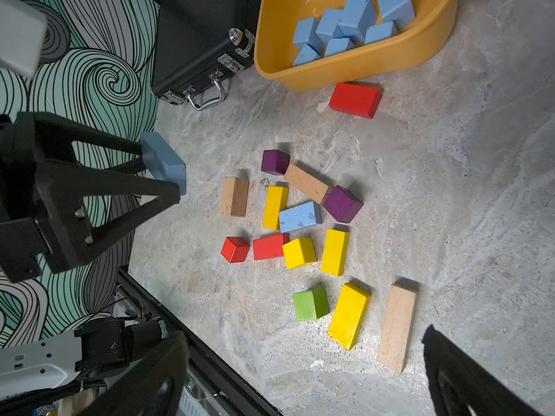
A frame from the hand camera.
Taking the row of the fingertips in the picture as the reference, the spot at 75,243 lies above it.
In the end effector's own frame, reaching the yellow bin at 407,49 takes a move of 0.101 m to the right, 0.114 m up and 0.205 m forward.
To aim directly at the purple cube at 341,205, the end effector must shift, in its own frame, down.
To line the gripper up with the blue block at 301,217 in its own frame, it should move 0.001 m to the right and 0.062 m down.
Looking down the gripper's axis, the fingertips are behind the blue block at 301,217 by 0.216 m.
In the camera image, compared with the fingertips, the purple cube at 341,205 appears higher.
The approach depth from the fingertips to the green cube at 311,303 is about 0.140 m.
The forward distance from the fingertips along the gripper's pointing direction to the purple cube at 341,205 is 0.180 m.
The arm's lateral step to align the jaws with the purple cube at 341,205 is 0.046 m to the right.
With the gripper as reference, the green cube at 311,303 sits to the right.
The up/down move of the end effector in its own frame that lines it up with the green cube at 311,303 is 0.128 m down.
